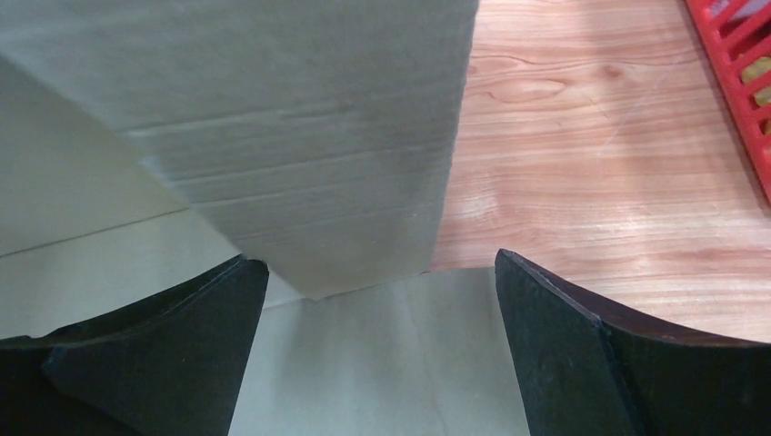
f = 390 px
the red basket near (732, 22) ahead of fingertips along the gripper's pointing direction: 12.7 centimeters
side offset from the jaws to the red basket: 18.9 centimeters to the right
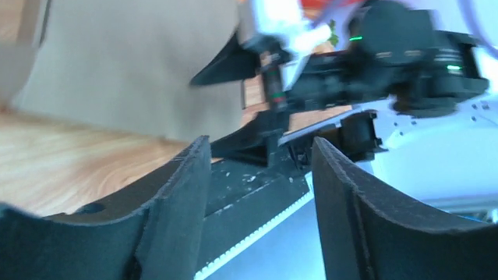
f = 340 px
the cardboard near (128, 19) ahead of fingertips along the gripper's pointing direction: 22.2 centimeters
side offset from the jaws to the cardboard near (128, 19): 15.0 centimeters to the left
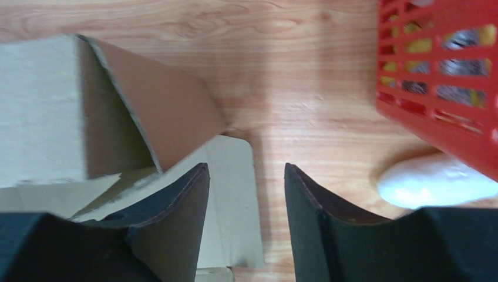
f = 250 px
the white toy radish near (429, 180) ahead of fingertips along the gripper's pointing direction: 4.7 centimeters
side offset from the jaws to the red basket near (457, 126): 12.8 centimeters to the right
